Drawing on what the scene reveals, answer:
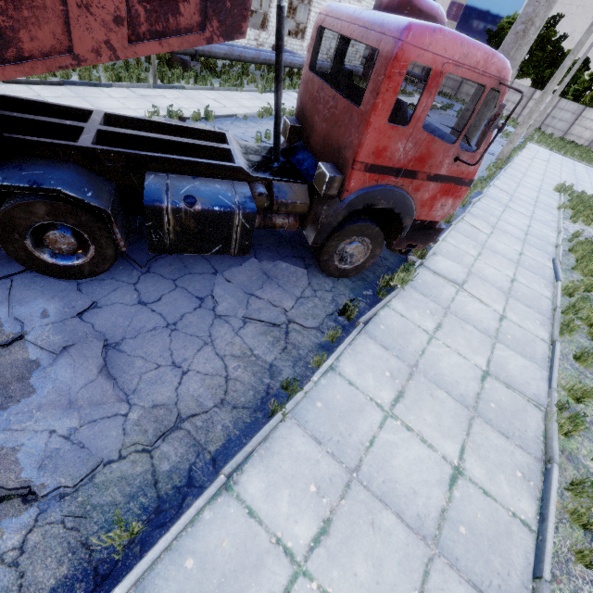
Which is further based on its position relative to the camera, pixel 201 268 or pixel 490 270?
pixel 490 270

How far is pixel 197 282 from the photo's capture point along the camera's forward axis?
16.0 ft

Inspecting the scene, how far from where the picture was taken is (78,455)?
2.86m

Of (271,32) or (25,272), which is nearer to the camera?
(25,272)

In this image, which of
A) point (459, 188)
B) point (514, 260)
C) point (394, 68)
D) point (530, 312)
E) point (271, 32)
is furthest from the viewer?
point (271, 32)

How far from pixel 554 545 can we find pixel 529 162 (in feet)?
81.3

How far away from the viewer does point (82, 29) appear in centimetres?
240

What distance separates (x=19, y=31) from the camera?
2340 millimetres

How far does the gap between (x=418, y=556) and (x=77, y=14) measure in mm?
5693

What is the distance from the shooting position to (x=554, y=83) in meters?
15.3

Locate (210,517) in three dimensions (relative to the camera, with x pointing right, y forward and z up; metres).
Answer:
(-0.81, 2.79, -2.08)

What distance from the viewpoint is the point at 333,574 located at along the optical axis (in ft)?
8.92

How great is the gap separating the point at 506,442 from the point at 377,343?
2.18 meters

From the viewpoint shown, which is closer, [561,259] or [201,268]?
[201,268]

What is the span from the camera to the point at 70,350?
133 inches

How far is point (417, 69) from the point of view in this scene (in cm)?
4284

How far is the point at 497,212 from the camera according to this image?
11164 mm

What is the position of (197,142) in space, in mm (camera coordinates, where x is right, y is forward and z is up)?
(-1534, 4609, 2398)

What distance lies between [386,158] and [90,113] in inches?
177

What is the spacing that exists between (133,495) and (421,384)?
384cm

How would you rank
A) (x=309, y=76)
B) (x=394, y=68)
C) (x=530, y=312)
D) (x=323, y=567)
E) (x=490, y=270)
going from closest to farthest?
(x=323, y=567), (x=394, y=68), (x=309, y=76), (x=530, y=312), (x=490, y=270)

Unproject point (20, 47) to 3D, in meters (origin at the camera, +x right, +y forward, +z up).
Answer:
(-2.23, 2.40, 2.02)

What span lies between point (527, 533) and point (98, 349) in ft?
17.6
